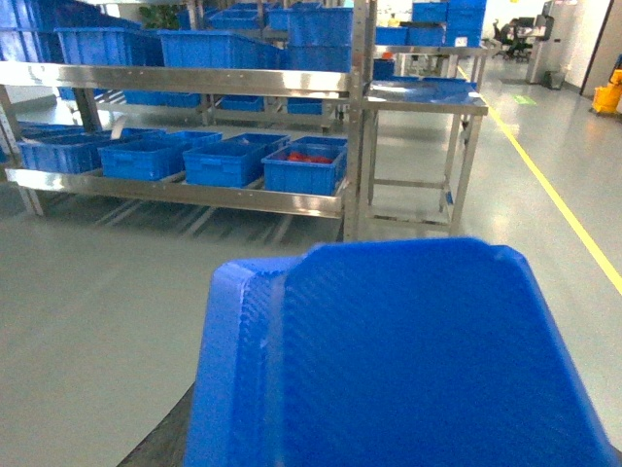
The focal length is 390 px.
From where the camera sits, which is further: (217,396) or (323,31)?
(323,31)

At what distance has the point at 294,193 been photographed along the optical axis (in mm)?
1908

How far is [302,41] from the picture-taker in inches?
78.93

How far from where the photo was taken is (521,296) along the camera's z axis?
0.212ft

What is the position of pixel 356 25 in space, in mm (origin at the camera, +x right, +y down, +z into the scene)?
(146, -870, 1567)

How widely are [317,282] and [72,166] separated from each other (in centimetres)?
243.1

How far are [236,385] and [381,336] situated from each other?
2.5 cm

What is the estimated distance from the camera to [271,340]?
0.209 feet

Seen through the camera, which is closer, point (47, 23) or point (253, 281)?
point (253, 281)

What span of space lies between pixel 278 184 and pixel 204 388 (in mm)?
1876

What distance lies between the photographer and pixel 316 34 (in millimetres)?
1976

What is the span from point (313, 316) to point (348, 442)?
0.019m

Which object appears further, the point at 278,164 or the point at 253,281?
the point at 278,164

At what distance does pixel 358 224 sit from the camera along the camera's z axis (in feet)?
6.908

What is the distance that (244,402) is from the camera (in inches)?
2.42

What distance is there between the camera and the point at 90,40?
5.641 feet

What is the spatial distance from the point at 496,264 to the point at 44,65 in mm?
2299

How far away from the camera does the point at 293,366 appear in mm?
61

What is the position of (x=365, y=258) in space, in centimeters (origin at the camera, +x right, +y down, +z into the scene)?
(0.8, 0.3, 6.8)

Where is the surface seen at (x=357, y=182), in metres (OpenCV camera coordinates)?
(0.186, -0.300, 1.955)
